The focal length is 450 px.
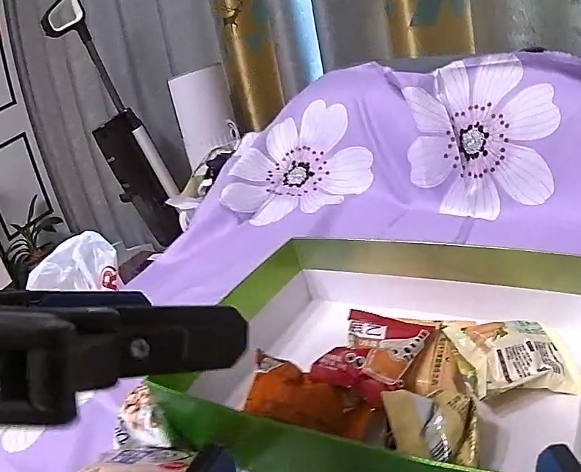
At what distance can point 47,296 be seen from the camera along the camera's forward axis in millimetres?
177

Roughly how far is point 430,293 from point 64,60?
2.049 meters

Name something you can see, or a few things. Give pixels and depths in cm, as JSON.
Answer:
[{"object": "white plastic bag", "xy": [75, 263], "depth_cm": 84.3}, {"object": "upright vacuum", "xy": [118, 132], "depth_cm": 134.3}]

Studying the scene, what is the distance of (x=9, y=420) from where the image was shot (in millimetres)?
71

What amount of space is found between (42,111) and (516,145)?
2.301 m

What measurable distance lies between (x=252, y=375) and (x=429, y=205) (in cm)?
37.8

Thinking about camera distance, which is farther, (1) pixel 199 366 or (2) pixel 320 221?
(2) pixel 320 221

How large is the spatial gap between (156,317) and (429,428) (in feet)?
0.521

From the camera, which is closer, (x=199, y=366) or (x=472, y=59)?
(x=199, y=366)

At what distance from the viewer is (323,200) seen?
0.679 m

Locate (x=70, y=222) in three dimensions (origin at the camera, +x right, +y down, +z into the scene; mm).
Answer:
(-1254, -135, 2344)

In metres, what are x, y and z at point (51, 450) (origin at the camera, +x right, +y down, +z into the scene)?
(-0.233, 0.177, 0.341)

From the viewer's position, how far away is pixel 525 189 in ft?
1.688

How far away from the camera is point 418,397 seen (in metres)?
0.221

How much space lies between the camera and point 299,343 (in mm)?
388

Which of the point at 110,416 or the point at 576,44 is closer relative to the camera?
the point at 110,416

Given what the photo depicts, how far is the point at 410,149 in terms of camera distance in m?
0.613

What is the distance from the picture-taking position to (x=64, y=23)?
118.7 centimetres
